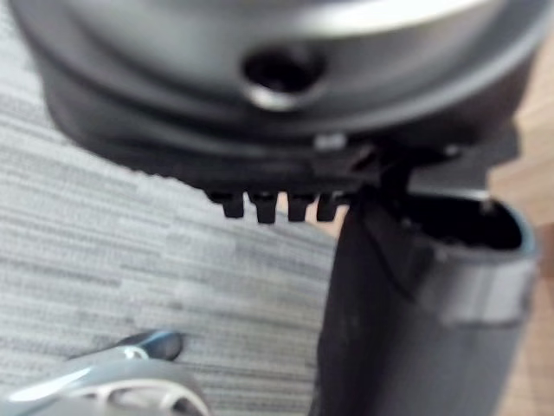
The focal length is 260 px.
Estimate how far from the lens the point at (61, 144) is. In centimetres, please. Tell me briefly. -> The point at (61, 144) lies at roughly 52.6 centimetres from the camera.
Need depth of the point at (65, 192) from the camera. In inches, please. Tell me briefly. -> The estimated depth of the point at (65, 192) from the camera is 19.8 inches.
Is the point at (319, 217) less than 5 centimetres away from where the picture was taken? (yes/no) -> No.
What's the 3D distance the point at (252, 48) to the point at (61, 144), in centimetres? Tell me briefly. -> The straight-line distance between the point at (252, 48) and the point at (61, 144) is 69.4 centimetres.
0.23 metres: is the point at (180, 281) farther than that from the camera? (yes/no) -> Yes.
